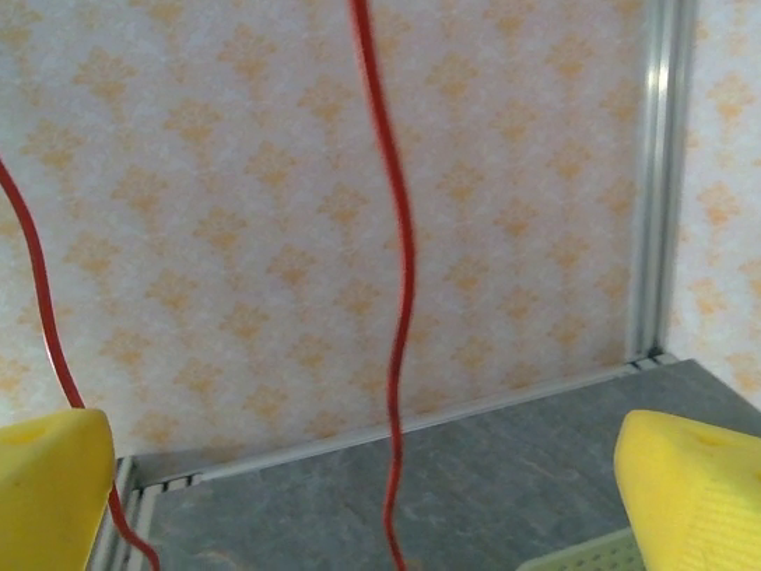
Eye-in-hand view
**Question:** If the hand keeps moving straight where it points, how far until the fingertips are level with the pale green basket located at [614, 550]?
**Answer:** Roughly 20cm.

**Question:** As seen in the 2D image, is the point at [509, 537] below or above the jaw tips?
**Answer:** Below.

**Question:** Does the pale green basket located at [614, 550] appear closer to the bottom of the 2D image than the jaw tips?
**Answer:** Yes.

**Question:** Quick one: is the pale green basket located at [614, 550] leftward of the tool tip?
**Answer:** No.

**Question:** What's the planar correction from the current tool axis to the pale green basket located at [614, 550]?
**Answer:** 20cm to the right; 34cm down.

